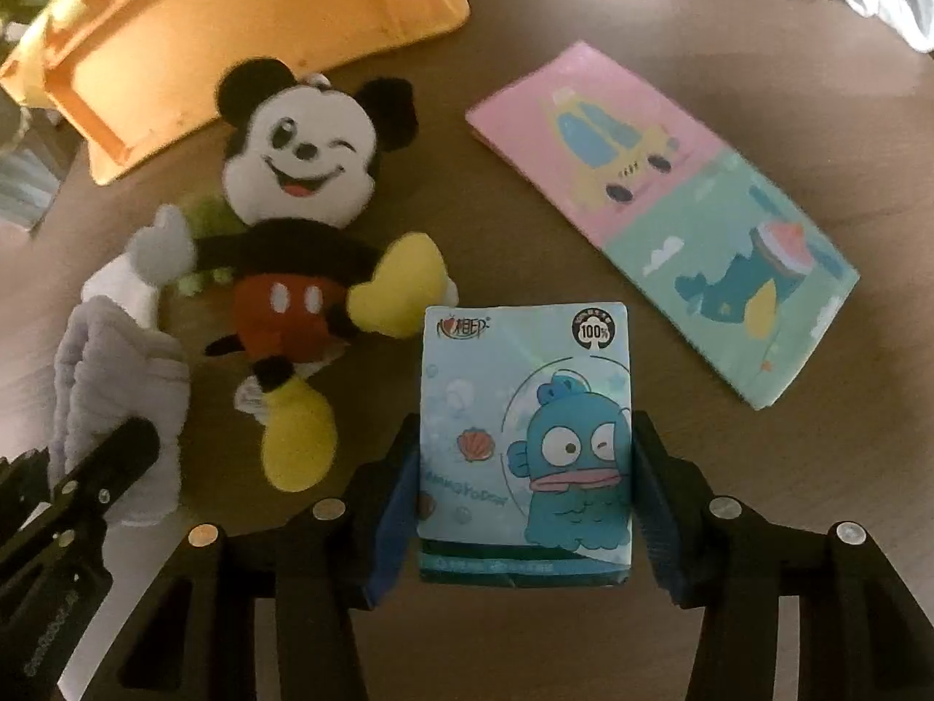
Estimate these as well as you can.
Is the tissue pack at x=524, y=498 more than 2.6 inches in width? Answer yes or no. no
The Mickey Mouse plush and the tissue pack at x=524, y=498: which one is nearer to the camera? the tissue pack
